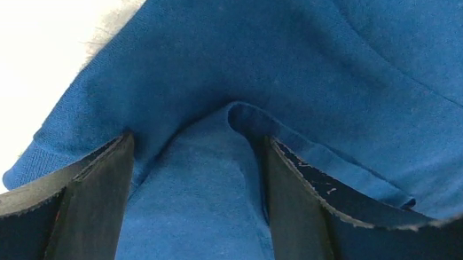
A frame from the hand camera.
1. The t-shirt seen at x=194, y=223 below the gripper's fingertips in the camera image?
Yep
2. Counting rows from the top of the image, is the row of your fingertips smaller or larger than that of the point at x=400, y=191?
Smaller
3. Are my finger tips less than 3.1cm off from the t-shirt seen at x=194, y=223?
Nope
